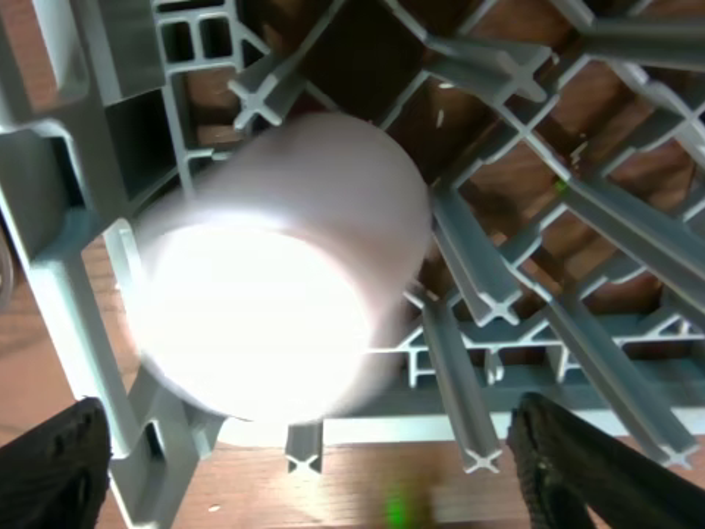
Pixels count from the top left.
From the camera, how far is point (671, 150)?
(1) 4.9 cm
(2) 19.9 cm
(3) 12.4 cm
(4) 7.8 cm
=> (2)
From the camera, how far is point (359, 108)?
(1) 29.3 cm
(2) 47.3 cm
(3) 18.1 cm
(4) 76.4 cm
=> (3)
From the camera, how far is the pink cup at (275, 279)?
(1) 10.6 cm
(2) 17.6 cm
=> (1)
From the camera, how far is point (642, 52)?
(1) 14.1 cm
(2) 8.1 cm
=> (1)
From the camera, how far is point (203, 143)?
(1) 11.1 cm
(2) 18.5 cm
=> (2)
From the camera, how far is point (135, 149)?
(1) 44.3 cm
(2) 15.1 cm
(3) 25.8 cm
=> (2)
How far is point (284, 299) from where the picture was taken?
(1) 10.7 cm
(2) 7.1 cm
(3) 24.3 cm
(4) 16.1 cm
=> (1)
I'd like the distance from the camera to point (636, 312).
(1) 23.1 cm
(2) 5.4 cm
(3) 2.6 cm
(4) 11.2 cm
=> (1)
